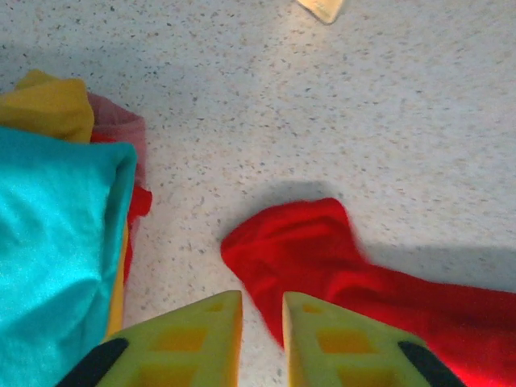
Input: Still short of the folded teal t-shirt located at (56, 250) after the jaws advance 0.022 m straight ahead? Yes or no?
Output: yes
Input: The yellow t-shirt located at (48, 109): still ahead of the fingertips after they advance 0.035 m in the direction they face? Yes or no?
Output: yes
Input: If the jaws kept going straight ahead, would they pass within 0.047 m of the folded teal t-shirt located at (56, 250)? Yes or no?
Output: no
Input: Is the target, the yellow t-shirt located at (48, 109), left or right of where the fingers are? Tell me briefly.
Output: Left, judging by the image.
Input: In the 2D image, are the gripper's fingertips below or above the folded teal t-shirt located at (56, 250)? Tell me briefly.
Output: In the 2D image, the gripper's fingertips are below the folded teal t-shirt located at (56, 250).
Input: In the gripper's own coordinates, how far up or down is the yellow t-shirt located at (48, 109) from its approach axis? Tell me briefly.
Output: Approximately 0.040 m up.
